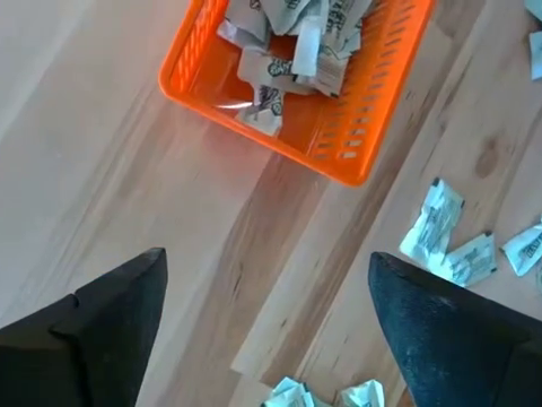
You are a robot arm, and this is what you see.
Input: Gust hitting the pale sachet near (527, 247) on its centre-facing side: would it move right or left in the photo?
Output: right
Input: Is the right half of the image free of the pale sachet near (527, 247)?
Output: no
